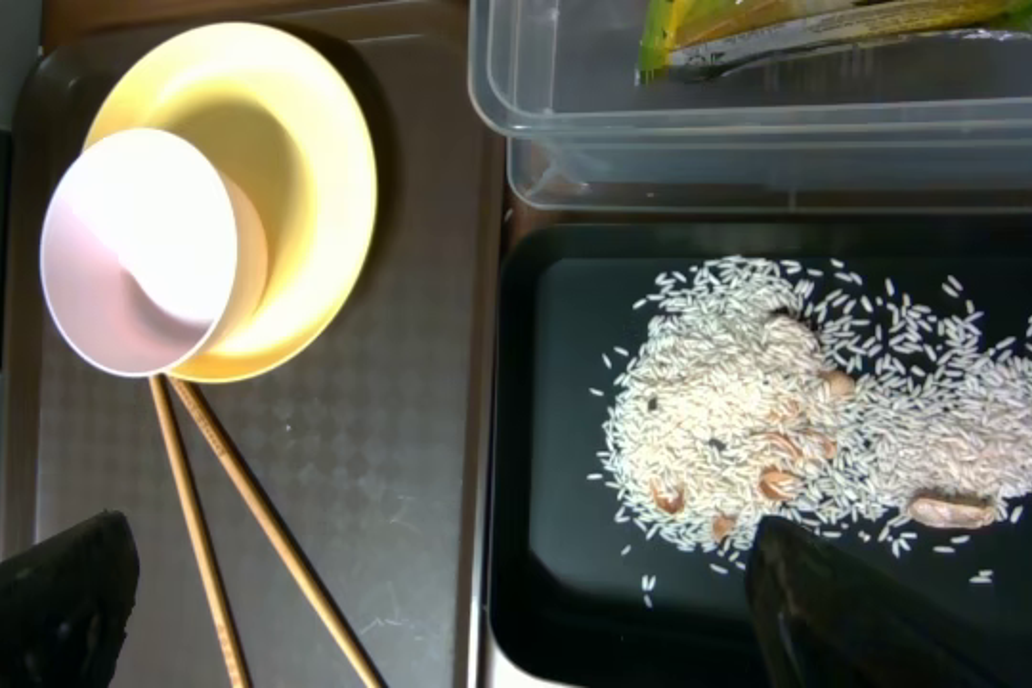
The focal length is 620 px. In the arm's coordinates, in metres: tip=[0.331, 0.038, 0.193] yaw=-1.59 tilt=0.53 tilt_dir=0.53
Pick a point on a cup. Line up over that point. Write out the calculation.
Cup: at (153, 237)
Spot straight below the gripper: (564, 424)
Error right in the picture ≈ -0.226 m
Error up in the picture ≈ 0.098 m
Picture right, in the arm's axes = (cos(yaw), sin(yaw)) = (cos(-1.59), sin(-1.59)) = (-0.019, -1.000)
Picture up, in the arm's axes = (-sin(yaw), cos(yaw)) = (1.000, -0.019)
Move = error right · picture right + error up · picture up = -0.226 · (-0.019, -1.000) + 0.098 · (1.000, -0.019) = (0.102, 0.224) m
Goal = tip + move = (0.331, 0.038) + (0.102, 0.224) = (0.433, 0.262) m
Length of the move = √(0.102² + 0.224²) = 0.246 m
Lined up before moving (within 0.02 m)? 0.246 ≥ 0.02, so no
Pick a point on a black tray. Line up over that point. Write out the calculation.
Black tray: at (578, 629)
Spot straight below the gripper: (564, 424)
Error right in the picture ≈ 0.007 m
Error up in the picture ≈ -0.093 m
Picture right, in the arm's axes = (cos(yaw), sin(yaw)) = (cos(-1.59), sin(-1.59)) = (-0.019, -1.000)
Picture up, in the arm's axes = (-sin(yaw), cos(yaw)) = (1.000, -0.019)
Move = error right · picture right + error up · picture up = 0.007 · (-0.019, -1.000) + (-0.093) · (1.000, -0.019) = (-0.093, -0.005) m
Goal = tip + move = (0.331, 0.038) + (-0.093, -0.005) = (0.238, 0.033) m
Length of the move = √((-0.093)² + (-0.005)²) = 0.093 m
Lined up before moving (within 0.02 m)? 0.093 ≥ 0.02, so no
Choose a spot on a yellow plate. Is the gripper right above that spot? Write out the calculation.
Yellow plate: at (234, 86)
Spot straight below the gripper: (564, 424)
Error right in the picture ≈ -0.173 m
Error up in the picture ≈ 0.176 m
Picture right, in the arm's axes = (cos(yaw), sin(yaw)) = (cos(-1.59), sin(-1.59)) = (-0.019, -1.000)
Picture up, in the arm's axes = (-sin(yaw), cos(yaw)) = (1.000, -0.019)
Move = error right · picture right + error up · picture up = -0.173 · (-0.019, -1.000) + 0.176 · (1.000, -0.019) = (0.179, 0.170) m
Goal = tip + move = (0.331, 0.038) + (0.179, 0.170) = (0.510, 0.208) m
Length of the move = √(0.179² + 0.170²) = 0.247 m
Lined up (within 0.02 m)? 0.247 ≥ 0.02, so no
